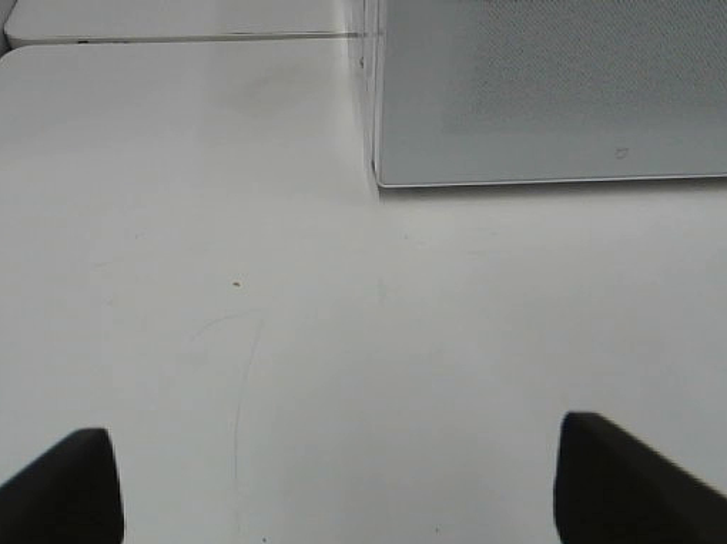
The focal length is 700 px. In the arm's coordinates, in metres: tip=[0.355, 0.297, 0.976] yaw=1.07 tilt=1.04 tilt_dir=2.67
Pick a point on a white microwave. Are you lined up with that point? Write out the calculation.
White microwave: at (488, 91)
Where the gripper would land if lowered vertically: below the picture
Offset right in the picture ~ 0.097 m
Offset up in the picture ~ 0.354 m
Picture right, in the arm's axes = (cos(yaw), sin(yaw)) = (cos(1.07), sin(1.07)) = (0.480, 0.877)
Picture up, in the arm's axes = (-sin(yaw), cos(yaw)) = (-0.877, 0.480)
Move = offset right * picture right + offset up * picture up = 0.097 * (0.480, 0.877) + 0.354 * (-0.877, 0.480) = (-0.264, 0.255) m
Goal = tip + move = (0.355, 0.297) + (-0.264, 0.255) = (0.091, 0.552) m
Distance to move = sqrt((-0.264)**2 + 0.255**2) = 0.367 m
Lined up (within 0.02 m)? 0.367 >= 0.02, so no
